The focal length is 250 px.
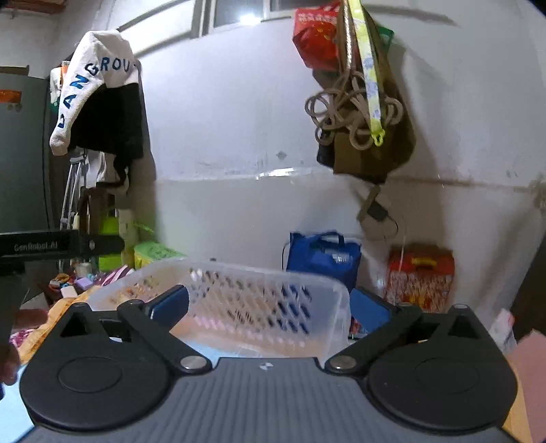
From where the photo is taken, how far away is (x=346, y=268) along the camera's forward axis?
758 mm

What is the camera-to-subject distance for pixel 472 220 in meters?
0.71

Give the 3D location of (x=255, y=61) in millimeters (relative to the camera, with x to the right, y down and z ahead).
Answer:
(-62, -657, 841)

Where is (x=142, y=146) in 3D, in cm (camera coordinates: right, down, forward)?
(-58.9, -37.4, 101.5)

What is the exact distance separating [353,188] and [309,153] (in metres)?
0.20

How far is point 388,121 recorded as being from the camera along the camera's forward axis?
49.5 cm

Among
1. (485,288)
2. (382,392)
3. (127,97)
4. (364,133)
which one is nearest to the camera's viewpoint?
(382,392)

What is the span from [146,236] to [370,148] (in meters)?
1.08

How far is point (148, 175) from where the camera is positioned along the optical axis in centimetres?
110.9

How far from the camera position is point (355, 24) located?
0.47 metres

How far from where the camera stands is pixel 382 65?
53.8 cm

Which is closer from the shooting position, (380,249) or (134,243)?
(380,249)

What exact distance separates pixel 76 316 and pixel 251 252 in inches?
37.50

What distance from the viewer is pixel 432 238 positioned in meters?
0.78

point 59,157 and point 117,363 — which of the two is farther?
point 59,157

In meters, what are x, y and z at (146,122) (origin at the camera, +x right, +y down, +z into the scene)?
(-0.603, -0.517, 1.054)

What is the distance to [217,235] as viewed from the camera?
1.05m

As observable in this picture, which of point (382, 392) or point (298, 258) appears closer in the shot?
point (382, 392)

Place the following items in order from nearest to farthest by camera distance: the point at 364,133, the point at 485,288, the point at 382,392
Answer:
the point at 382,392 < the point at 364,133 < the point at 485,288

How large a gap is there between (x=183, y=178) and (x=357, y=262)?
78.6cm

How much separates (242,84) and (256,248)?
26.01 inches

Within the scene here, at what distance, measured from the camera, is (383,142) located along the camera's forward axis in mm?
555

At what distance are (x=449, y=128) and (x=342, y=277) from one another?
0.65 meters
